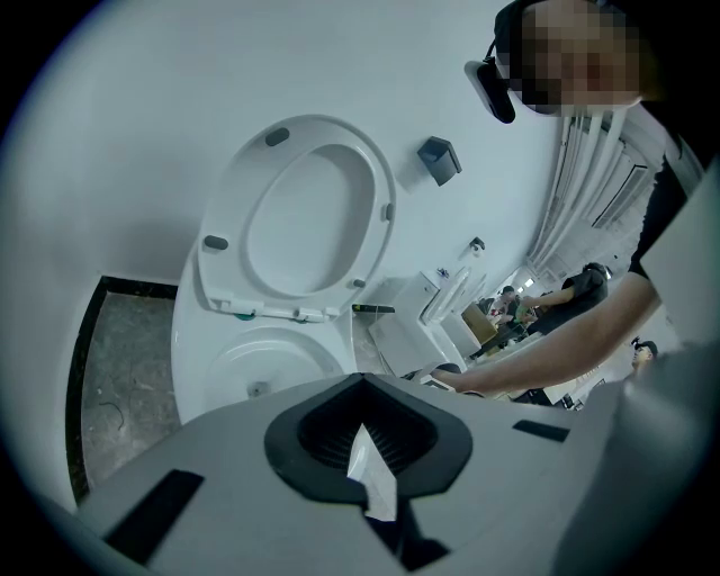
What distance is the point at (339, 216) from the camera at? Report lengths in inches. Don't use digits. thirteen inches
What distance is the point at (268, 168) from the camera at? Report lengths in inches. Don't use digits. eight inches
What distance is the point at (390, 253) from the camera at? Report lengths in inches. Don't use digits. thirty-eight inches
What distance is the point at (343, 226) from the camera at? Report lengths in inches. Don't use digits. fourteen inches
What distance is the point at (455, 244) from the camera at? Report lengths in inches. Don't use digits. forty-seven inches
